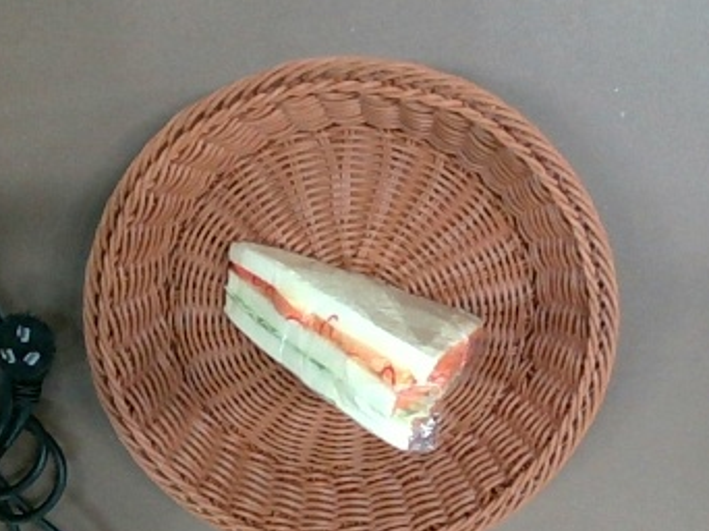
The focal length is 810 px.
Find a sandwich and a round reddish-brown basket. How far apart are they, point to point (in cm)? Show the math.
Sandwich: at (347, 345), depth ≈ 39.4 cm
Round reddish-brown basket: at (156, 355), depth ≈ 48.2 cm
Gap in the image plane ≈ 11.5 cm
Depth gap = 48.2 − 39.4 = 8.8 cm
Straight-line distance = √(gap in the image plane² + depth gap²) = √(11.5² + 8.8²) = 14.5 cm
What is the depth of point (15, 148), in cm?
46.4
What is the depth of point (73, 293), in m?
0.49
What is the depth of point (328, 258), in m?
0.46
